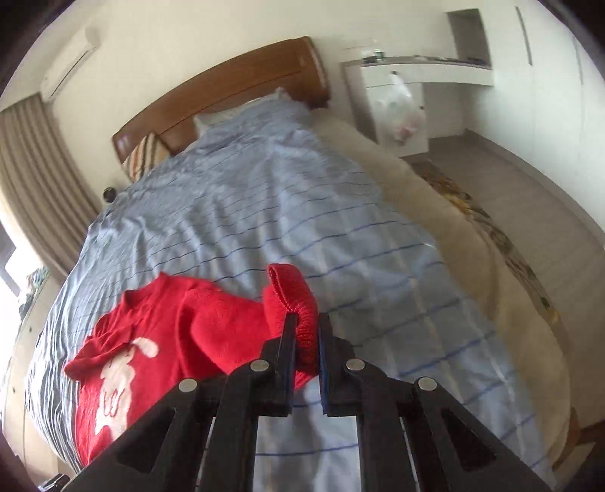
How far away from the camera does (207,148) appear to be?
1.156 metres

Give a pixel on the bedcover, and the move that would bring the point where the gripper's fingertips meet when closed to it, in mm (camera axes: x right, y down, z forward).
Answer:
[303, 212], offset (-6, -117, 258)

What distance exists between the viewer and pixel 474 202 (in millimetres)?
1083

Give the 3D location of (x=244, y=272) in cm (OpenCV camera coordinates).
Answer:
(-9.7, 1.9, 35.9)

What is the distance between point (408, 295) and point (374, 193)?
0.781ft

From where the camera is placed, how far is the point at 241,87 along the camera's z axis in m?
1.270

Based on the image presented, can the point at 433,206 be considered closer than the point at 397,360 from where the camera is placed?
No

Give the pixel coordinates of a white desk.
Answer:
(416, 72)

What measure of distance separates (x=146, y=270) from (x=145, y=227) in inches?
12.25

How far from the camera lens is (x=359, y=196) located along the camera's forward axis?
1.264 feet

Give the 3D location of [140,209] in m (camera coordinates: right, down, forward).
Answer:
(-0.800, -0.243, 0.901)

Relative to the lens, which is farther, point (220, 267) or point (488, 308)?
point (220, 267)

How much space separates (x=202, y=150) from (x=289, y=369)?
142.9 centimetres

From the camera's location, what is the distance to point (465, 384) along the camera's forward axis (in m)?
0.154

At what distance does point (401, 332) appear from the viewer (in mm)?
212

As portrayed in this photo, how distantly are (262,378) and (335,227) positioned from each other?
11.32 inches

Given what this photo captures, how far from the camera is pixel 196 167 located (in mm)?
1012

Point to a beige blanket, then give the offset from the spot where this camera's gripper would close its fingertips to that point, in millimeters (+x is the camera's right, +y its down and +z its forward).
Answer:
(473,265), offset (244, -29, 149)

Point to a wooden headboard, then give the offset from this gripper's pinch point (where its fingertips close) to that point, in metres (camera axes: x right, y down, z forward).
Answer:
(227, 87), offset (-0.561, -1.267, 1.128)

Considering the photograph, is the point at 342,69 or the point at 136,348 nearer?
the point at 136,348

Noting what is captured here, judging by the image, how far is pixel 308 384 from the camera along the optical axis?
21.5cm
